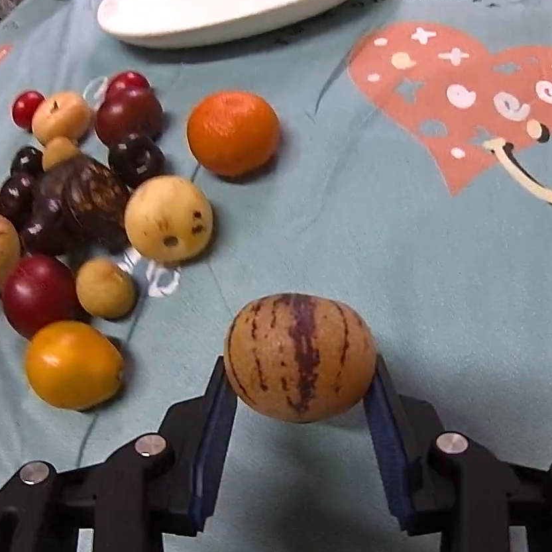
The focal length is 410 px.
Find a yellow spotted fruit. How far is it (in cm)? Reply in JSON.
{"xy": [299, 356], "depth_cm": 9.3}
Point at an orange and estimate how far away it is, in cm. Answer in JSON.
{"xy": [232, 132], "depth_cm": 17.5}
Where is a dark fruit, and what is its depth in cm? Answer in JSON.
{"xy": [41, 287], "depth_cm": 15.1}
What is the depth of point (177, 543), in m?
0.123
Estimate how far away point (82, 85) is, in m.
0.270
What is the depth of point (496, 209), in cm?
16.7
